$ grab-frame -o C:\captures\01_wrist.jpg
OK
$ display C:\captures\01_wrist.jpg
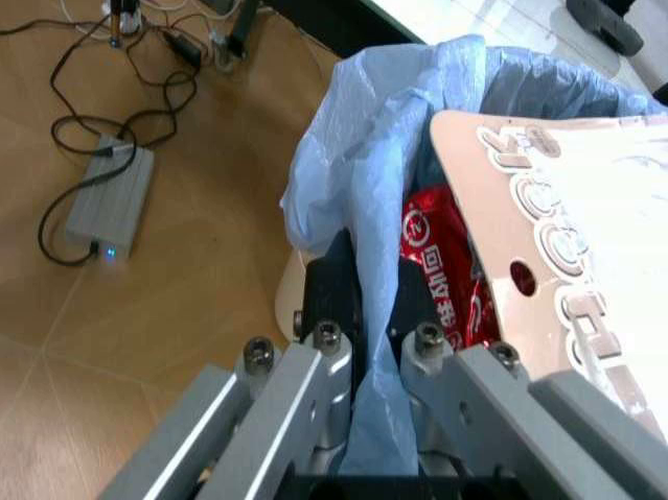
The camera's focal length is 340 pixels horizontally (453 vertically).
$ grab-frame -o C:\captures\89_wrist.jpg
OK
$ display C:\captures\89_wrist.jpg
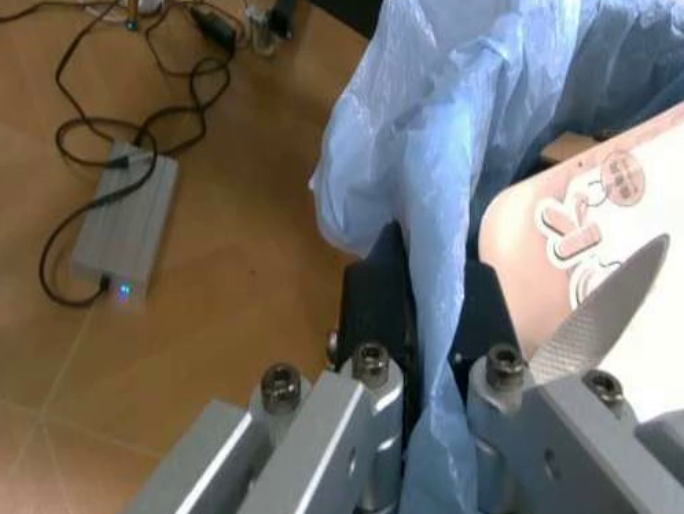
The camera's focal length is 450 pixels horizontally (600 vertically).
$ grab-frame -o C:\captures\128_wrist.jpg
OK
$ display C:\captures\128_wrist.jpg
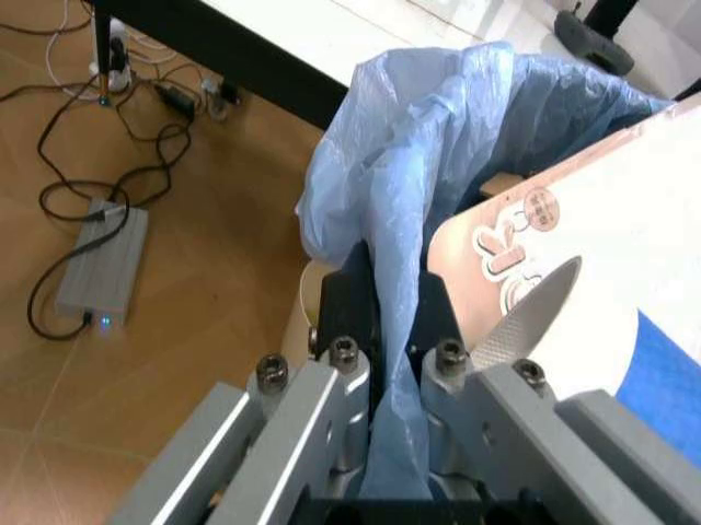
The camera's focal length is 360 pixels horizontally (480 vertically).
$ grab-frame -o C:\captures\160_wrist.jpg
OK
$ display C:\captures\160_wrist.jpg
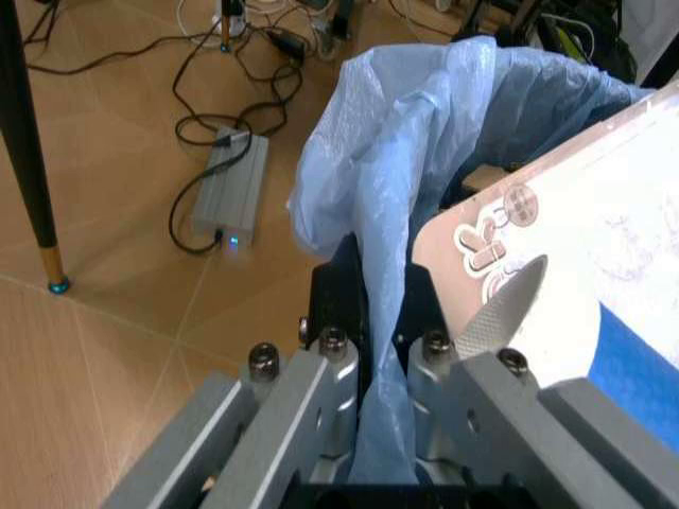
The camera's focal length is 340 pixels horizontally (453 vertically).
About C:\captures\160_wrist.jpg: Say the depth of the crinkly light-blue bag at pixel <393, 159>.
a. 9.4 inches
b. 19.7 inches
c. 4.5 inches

c

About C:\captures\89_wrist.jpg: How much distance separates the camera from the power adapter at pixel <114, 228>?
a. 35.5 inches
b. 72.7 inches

a

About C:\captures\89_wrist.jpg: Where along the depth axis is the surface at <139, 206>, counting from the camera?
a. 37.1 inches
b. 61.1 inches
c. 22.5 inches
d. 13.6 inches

a

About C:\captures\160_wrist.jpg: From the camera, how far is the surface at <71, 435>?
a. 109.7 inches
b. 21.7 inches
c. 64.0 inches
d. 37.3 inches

b

